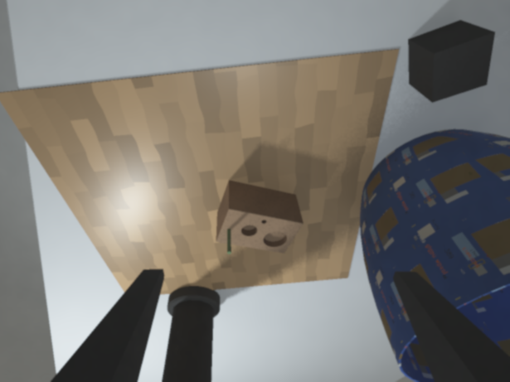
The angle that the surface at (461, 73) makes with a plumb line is 90 degrees.
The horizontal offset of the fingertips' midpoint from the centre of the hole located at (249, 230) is 15.9 centimeters.
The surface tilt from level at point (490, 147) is 77 degrees.
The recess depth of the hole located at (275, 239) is 0.9 centimeters.
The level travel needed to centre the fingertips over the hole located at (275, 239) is 17.8 centimeters.
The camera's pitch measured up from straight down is 41 degrees.
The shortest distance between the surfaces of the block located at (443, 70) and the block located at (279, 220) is 16.9 centimeters.
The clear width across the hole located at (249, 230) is 1.9 centimeters.
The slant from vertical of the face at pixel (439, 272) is 1 degree.
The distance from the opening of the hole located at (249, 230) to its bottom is 0.9 centimeters.
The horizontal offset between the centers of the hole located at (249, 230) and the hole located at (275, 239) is 3.5 centimeters.
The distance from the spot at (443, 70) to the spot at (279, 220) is 20.2 centimeters.
